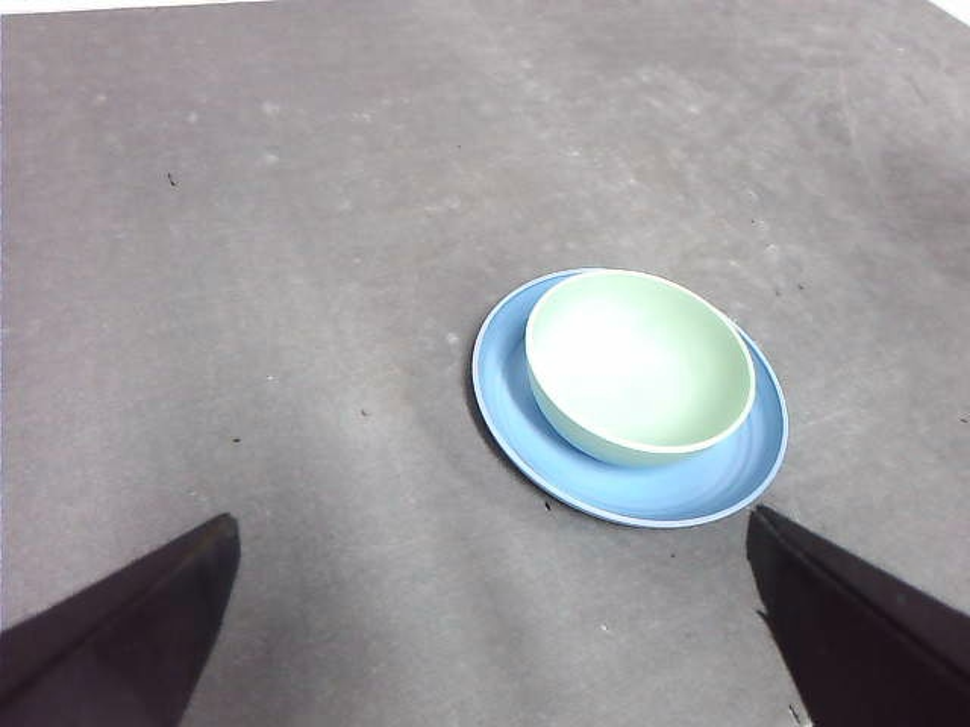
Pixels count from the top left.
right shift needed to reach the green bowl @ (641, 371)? yes
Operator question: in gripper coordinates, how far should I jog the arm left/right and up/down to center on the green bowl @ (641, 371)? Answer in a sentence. Aligning the claw with the green bowl @ (641, 371) in the tool frame takes 9.6 cm to the right and 9.5 cm down.
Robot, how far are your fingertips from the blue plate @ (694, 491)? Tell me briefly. Distance from the fingertips to the blue plate: 31.0 cm.
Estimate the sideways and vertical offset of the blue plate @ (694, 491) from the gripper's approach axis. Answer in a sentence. Aligning the claw with the blue plate @ (694, 491) in the end effector's frame takes 11.6 cm to the right and 14.2 cm down.
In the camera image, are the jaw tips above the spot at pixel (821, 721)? Yes.
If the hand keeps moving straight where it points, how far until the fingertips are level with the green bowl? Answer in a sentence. In the gripper's forward direction, the gap from the tips to the green bowl measures 32.4 cm.
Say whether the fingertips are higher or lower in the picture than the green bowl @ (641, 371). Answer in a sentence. The fingertips are lower in the picture.
